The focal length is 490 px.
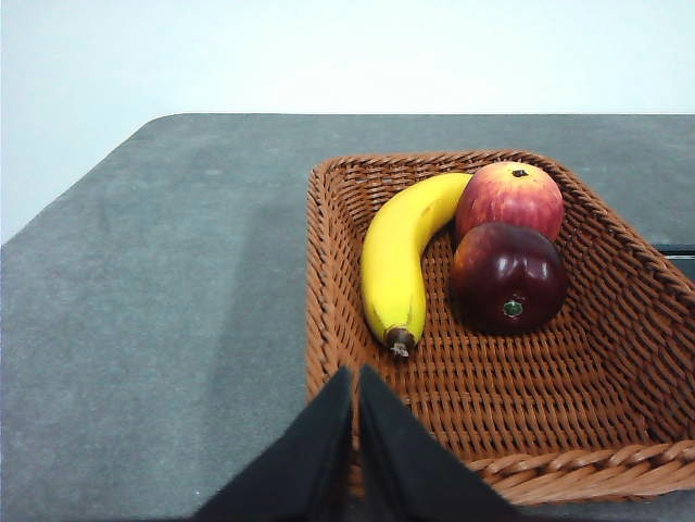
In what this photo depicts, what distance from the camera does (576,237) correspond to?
1.087 ft

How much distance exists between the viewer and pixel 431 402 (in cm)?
25.6

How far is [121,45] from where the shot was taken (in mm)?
641

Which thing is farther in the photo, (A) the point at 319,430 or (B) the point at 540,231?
(B) the point at 540,231

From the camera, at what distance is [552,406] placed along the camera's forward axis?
0.253m

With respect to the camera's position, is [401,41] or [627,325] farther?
[401,41]

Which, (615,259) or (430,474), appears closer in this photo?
(430,474)

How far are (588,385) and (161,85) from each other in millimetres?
639

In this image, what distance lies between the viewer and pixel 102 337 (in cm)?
31.0

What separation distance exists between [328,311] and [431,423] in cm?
7.9

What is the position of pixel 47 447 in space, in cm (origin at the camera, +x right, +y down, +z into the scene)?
(-15.2, 9.1, 24.3)

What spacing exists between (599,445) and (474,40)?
563mm

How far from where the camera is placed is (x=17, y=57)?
638 millimetres

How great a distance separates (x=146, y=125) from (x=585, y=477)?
2.176 feet

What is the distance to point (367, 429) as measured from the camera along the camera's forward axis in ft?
0.323

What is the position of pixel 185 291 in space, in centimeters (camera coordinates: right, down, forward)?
(-12.1, 2.2, 35.0)

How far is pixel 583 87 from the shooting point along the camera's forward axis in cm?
69.0
